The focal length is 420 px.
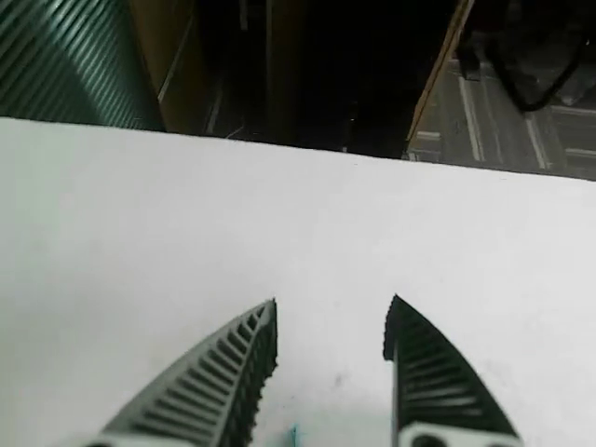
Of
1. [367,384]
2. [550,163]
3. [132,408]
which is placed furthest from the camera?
[550,163]

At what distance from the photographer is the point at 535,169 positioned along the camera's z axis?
152.1cm

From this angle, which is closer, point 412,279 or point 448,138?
point 412,279

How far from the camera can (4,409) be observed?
342 mm

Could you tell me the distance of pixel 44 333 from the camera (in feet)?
1.230

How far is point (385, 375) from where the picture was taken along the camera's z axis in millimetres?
355

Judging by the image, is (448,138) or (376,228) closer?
(376,228)

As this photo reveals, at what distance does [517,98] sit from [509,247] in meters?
1.555

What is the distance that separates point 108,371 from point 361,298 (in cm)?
22.9

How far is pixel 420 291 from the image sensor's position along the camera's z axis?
394mm

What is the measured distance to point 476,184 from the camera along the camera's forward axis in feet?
1.496

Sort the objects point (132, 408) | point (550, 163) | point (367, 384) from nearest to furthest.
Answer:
point (132, 408) < point (367, 384) < point (550, 163)

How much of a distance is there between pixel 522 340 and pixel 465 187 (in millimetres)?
165

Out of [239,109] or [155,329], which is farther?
[239,109]

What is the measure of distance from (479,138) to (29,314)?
5.200 feet

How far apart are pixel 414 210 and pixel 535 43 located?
1871mm

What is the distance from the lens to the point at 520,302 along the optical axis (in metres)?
0.389

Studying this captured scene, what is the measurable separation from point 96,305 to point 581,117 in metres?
1.873

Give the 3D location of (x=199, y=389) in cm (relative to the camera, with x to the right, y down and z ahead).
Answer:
(-2.2, 3.6, 9.3)

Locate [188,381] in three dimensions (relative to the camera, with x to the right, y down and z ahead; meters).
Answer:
(-0.025, 0.035, 0.095)

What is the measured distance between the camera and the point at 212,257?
412mm

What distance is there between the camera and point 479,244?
42.0 centimetres

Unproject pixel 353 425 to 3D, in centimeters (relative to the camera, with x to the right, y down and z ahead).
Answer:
(4.4, 15.8, 33.7)
